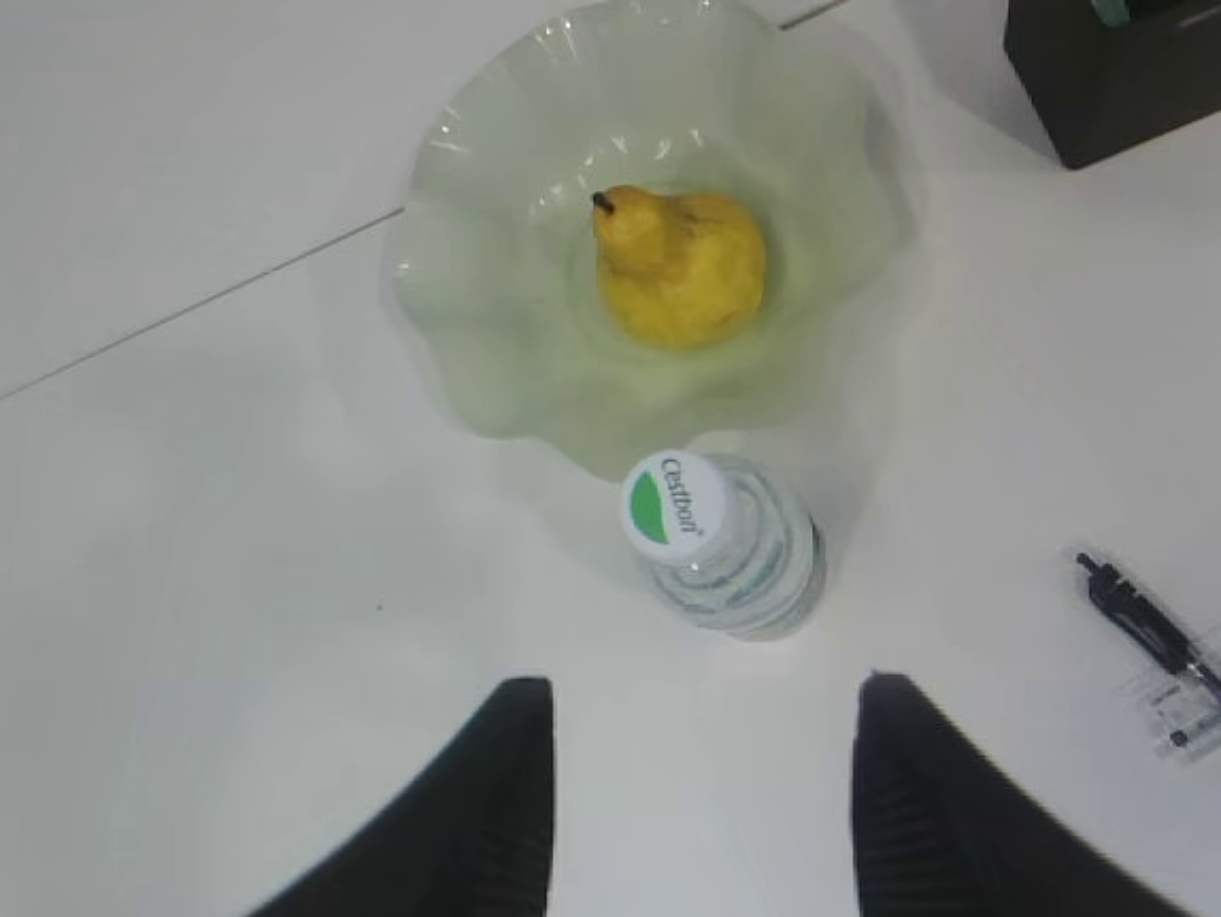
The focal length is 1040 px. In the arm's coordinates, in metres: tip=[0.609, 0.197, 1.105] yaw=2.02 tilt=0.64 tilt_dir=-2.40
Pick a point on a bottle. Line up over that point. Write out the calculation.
Bottle: at (730, 543)
Going straight down, the gripper lands at: (855, 740)
Offset right in the picture ≈ -0.024 m
Offset up in the picture ≈ 0.054 m
Picture right, in the arm's axes = (cos(yaw), sin(yaw)) = (cos(2.02), sin(2.02)) = (-0.434, 0.901)
Picture up, in the arm's axes = (-sin(yaw), cos(yaw)) = (-0.901, -0.434)
Move = offset right × picture right + offset up × picture up = -0.024 × (-0.434, 0.901) + 0.054 × (-0.901, -0.434) = (-0.038, -0.045) m
Goal = tip + move = (0.609, 0.197) + (-0.038, -0.045) = (0.571, 0.152) m
Distance to move = √((-0.038)² + (-0.045)²) = 0.059 m
Lined up before the move (within 0.02 m)? 0.059 ≥ 0.02, so no
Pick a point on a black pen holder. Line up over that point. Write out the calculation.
Black pen holder: at (1109, 90)
Going straight down, the gripper lands at: (855, 740)
Offset right in the picture ≈ 0.106 m
Offset up in the picture ≈ 0.241 m
Picture right, in the arm's axes = (cos(yaw), sin(yaw)) = (cos(2.02), sin(2.02)) = (-0.434, 0.901)
Picture up, in the arm's axes = (-sin(yaw), cos(yaw)) = (-0.901, -0.434)
Move = offset right × picture right + offset up × picture up = 0.106 × (-0.434, 0.901) + 0.241 × (-0.901, -0.434) = (-0.263, -0.009) m
Goal = tip + move = (0.609, 0.197) + (-0.263, -0.009) = (0.346, 0.188) m
Distance to move = √((-0.263)² + (-0.009)²) = 0.263 m
Lined up before the move (within 0.02 m)? 0.263 ≥ 0.02, so no
